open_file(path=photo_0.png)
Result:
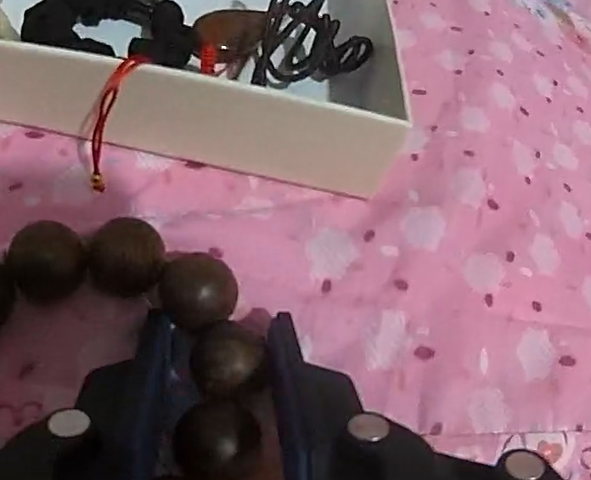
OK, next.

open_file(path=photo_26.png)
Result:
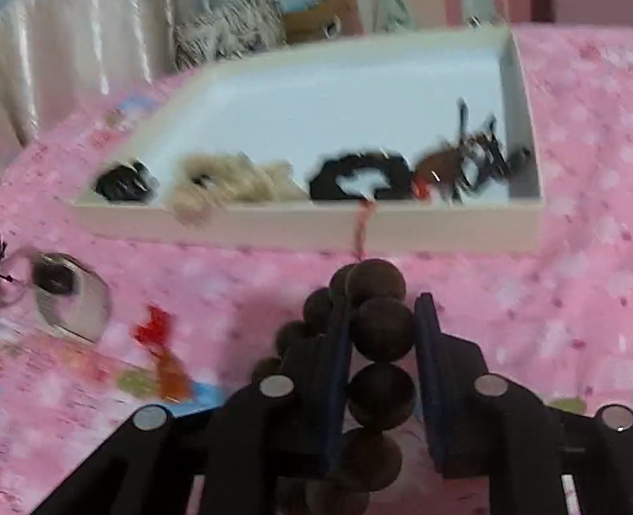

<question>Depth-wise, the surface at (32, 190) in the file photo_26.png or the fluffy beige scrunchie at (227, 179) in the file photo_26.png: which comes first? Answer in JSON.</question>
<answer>{"result": "fluffy beige scrunchie at (227, 179) in the file photo_26.png"}</answer>
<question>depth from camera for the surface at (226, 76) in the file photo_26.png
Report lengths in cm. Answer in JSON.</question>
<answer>{"result_cm": 43.1}</answer>
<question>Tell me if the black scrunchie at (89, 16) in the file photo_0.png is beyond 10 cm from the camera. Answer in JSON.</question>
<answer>{"result": true}</answer>
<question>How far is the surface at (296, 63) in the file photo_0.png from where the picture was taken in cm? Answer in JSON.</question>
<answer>{"result_cm": 18.7}</answer>
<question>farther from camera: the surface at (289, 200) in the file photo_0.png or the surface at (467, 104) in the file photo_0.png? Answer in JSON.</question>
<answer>{"result": "surface at (467, 104) in the file photo_0.png"}</answer>
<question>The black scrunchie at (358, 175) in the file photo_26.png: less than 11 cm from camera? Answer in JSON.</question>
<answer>{"result": false}</answer>
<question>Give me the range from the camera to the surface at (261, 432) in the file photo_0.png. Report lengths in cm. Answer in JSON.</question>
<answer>{"result_cm": 10.6}</answer>
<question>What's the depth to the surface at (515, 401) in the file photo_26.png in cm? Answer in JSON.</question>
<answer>{"result_cm": 7.0}</answer>
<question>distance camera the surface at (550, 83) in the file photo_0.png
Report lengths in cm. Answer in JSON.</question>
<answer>{"result_cm": 23.7}</answer>
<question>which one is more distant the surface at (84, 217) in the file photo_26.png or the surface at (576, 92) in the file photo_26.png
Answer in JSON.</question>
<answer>{"result": "surface at (84, 217) in the file photo_26.png"}</answer>
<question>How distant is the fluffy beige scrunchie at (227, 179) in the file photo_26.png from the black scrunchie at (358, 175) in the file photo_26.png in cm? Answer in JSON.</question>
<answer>{"result_cm": 8.1}</answer>
